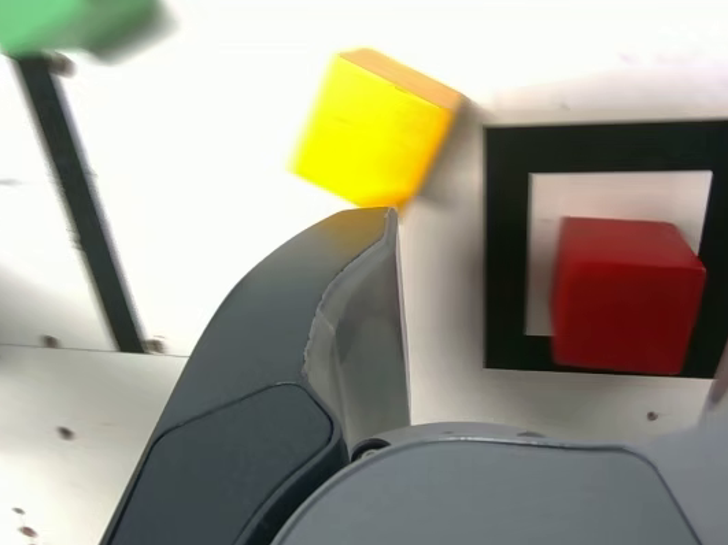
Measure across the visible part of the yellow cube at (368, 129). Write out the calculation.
Actual size ~ 4.1 cm
Opposite edges: (314, 102), (434, 162)
Apparent size = sqrt((434 - 314)**2 + (162 - 102)**2) = 134 px
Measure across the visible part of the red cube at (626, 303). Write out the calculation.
Actual size ~ 5.4 cm
Opposite edges: (621, 370), (633, 221)
Apparent size = sqrt((633 - 621)**2 + (370 - 221)**2) = 149 px
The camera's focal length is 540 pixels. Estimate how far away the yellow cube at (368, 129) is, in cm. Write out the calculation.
Depth = focal length * actual size / apparent size = 540 * 4.1 / 134 = 16.5 cm
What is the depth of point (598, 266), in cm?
16.5
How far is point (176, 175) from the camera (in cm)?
22.7
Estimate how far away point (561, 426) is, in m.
0.244
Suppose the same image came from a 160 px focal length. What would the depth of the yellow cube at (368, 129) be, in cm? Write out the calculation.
Depth = focal length * actual size / apparent size = 160 * 4.1 / 134 = 4.9 cm
